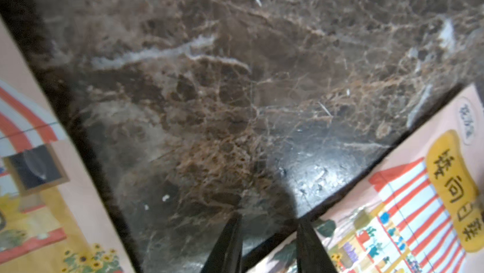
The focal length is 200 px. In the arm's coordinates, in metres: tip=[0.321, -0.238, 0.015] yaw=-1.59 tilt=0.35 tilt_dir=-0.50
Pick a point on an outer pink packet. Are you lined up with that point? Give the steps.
Outer pink packet: at (405, 232)
Going straight down, the gripper lands at: (266, 223)
Error right in the image ≈ 0.078 m
Error up in the image ≈ -0.011 m
Image right, in the arm's axes = (cos(yaw), sin(yaw)) = (cos(-1.59), sin(-1.59)) = (-0.019, -1.000)
Image up, in the arm's axes = (-sin(yaw), cos(yaw)) = (1.000, -0.019)
Move = error right × image right + error up × image up = 0.078 × (-0.019, -1.000) + (-0.011) × (1.000, -0.019) = (-0.012, -0.078) m
Target = tip + move = (0.321, -0.238) + (-0.012, -0.078) = (0.309, -0.316) m
Distance to move = √((-0.012)² + (-0.078)²) = 0.079 m
Lined up (within 0.02 m)? 0.079 ≥ 0.02, so no
